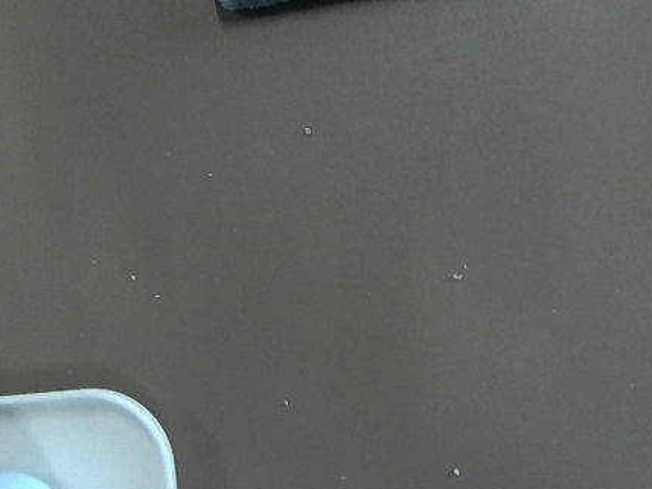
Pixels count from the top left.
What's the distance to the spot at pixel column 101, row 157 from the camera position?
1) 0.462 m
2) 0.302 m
2)
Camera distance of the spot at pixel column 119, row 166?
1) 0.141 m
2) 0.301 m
2)
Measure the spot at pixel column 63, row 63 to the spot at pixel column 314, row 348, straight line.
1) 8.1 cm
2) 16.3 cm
2)
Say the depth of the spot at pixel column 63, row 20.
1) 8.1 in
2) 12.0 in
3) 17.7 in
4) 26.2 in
2)
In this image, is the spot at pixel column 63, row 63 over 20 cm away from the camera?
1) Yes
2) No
1)
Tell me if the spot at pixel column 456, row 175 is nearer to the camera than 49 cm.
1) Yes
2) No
1)
